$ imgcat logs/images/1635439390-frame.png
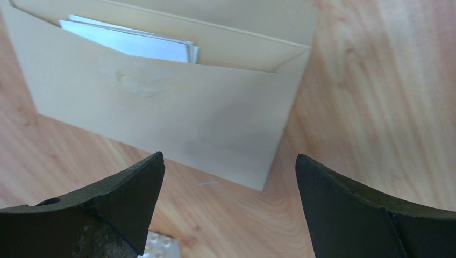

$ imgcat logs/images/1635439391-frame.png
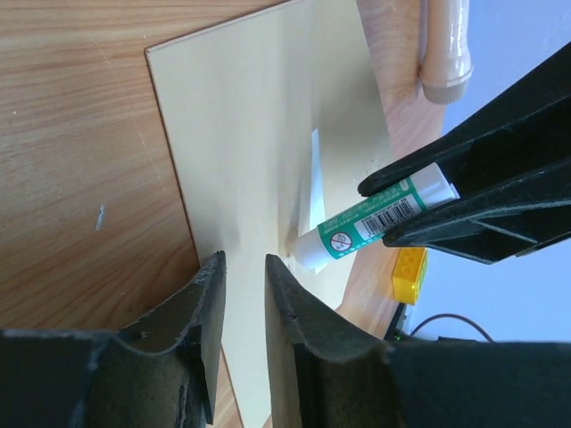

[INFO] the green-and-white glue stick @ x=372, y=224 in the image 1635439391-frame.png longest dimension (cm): 7.5
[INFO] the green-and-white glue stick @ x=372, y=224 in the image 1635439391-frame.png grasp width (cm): 1.8
